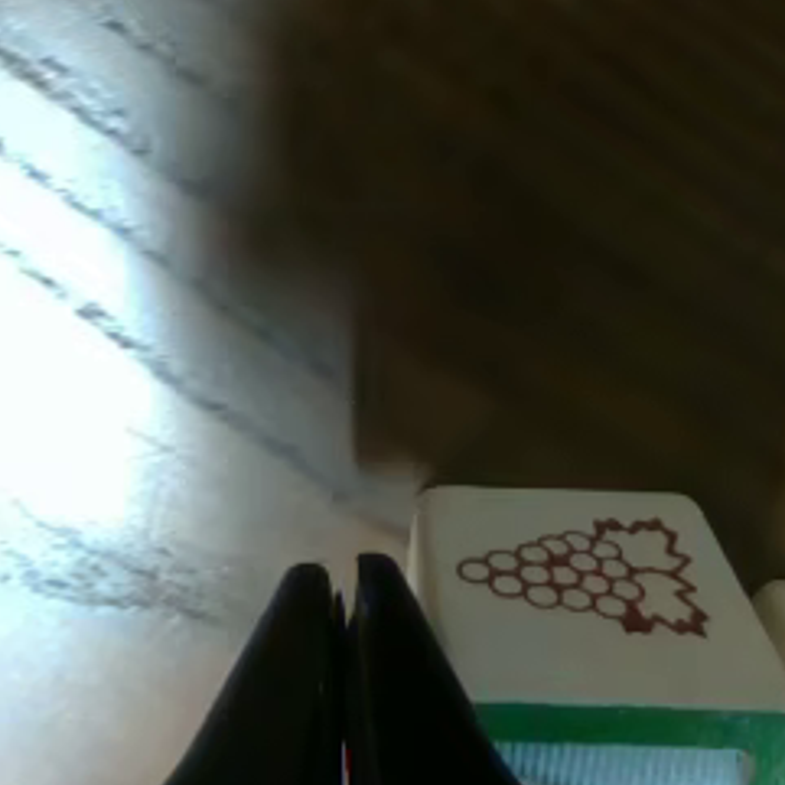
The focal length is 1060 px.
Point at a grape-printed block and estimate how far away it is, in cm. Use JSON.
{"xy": [610, 571], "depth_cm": 10.1}
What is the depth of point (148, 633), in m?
0.120
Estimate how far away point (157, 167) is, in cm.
10.0
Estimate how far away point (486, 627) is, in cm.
9.3
